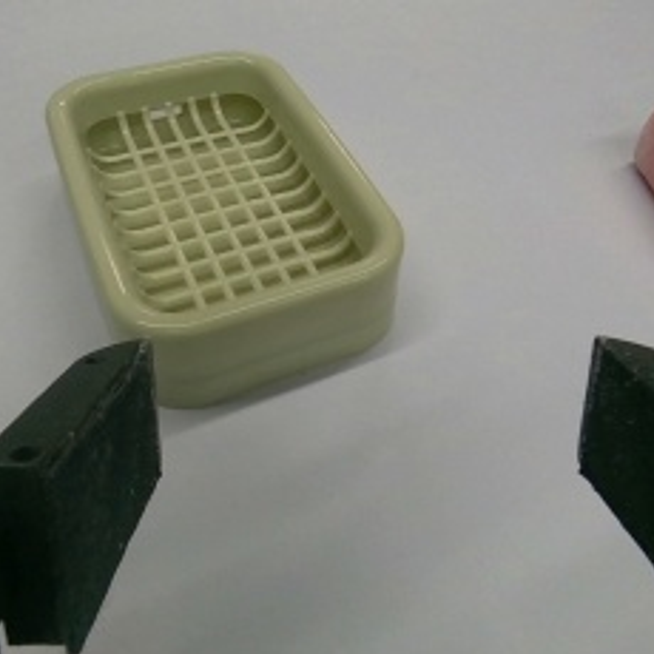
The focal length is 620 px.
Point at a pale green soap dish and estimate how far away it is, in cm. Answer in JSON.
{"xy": [243, 234], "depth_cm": 19.5}
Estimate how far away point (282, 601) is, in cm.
14.4
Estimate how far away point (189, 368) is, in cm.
16.2
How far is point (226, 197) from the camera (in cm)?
20.6
